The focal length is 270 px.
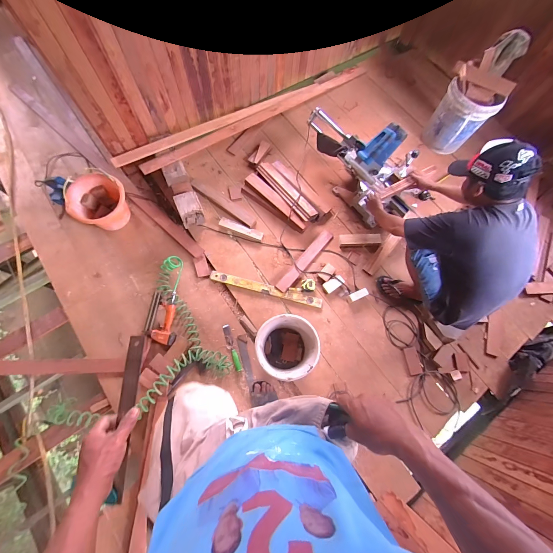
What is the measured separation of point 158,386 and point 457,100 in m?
1.943

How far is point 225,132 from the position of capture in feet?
5.334

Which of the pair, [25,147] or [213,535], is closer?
[213,535]

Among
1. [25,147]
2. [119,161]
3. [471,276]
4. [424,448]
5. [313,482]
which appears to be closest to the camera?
[313,482]

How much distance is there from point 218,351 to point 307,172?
3.781 feet

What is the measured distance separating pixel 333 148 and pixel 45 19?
1200mm

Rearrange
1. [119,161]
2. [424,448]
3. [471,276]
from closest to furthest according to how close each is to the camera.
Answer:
[424,448], [471,276], [119,161]

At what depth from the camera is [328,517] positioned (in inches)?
9.88

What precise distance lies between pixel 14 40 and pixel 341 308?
2678 mm

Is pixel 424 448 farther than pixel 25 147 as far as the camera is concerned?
No

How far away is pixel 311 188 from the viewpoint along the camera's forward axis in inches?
63.53

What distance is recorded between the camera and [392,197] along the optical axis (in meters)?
1.508

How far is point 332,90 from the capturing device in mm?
1702

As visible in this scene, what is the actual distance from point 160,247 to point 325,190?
1.014m

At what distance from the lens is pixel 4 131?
1624mm

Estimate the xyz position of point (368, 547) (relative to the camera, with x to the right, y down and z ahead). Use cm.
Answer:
(7.3, 21.5, 21.2)

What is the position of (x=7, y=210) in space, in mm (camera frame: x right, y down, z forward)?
(-1496, -368, 1489)

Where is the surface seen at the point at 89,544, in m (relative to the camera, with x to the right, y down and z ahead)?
(-0.246, 0.353, 0.352)

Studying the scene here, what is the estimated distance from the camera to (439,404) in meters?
1.284

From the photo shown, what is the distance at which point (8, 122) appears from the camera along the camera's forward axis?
5.365 ft

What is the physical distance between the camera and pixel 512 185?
2.697 feet

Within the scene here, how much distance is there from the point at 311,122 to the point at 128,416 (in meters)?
1.625

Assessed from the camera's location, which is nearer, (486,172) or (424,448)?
(424,448)
